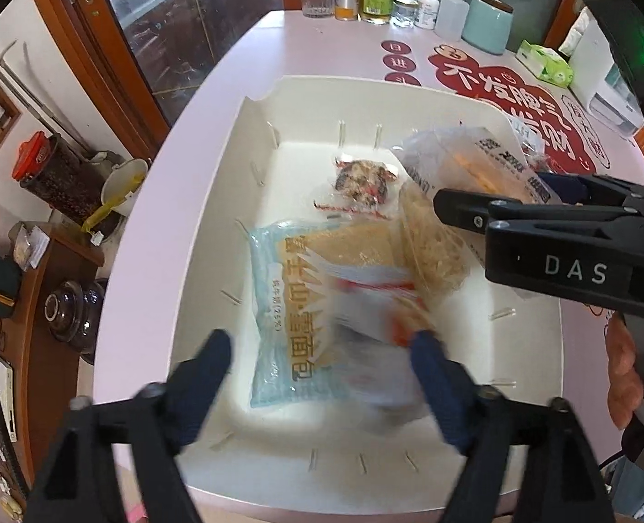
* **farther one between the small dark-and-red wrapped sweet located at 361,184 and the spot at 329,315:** small dark-and-red wrapped sweet located at 361,184
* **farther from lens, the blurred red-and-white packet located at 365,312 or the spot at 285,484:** blurred red-and-white packet located at 365,312
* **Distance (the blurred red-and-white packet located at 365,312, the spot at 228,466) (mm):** 141
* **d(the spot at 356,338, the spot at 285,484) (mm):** 108
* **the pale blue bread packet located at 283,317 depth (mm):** 191
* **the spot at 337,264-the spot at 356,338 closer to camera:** spot at 356,338
